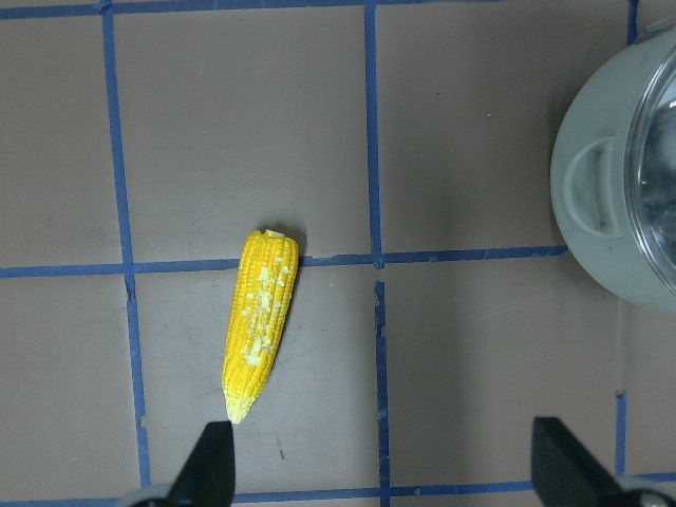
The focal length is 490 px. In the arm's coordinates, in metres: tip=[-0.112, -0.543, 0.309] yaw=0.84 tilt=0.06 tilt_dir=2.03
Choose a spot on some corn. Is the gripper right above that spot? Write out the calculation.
Corn: at (268, 263)
Where the gripper would land: (349, 295)
Gap right in the picture ~ -0.070 m
Gap up in the picture ~ 0.036 m
Picture right, in the arm's axes = (cos(yaw), sin(yaw)) = (cos(0.84), sin(0.84)) = (0.667, 0.745)
Picture up, in the arm's axes = (-sin(yaw), cos(yaw)) = (-0.745, 0.667)
Move = gap right * picture right + gap up * picture up = -0.070 * (0.667, 0.745) + 0.036 * (-0.745, 0.667) = (-0.074, -0.028) m
New position = tip + move = (-0.112, -0.543) + (-0.074, -0.028) = (-0.186, -0.571) m
Length of the move = sqrt((-0.074)**2 + (-0.028)**2) = 0.079 m
Lined up (within 0.02 m)? 0.079 >= 0.02, so no
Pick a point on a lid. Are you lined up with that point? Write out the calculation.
Lid: at (658, 142)
Where the gripper would land: (349, 295)
Gap right in the picture ~ 0.270 m
Gap up in the picture ~ 0.135 m
Picture right, in the arm's axes = (cos(yaw), sin(yaw)) = (cos(0.84), sin(0.84)) = (0.667, 0.745)
Picture up, in the arm's axes = (-sin(yaw), cos(yaw)) = (-0.745, 0.667)
Move = gap right * picture right + gap up * picture up = 0.270 * (0.667, 0.745) + 0.135 * (-0.745, 0.667) = (0.080, 0.291) m
New position = tip + move = (-0.112, -0.543) + (0.080, 0.291) = (-0.032, -0.252) m
Length of the move = sqrt(0.080**2 + 0.291**2) = 0.302 m
Lined up (within 0.02 m)? 0.302 >= 0.02, so no
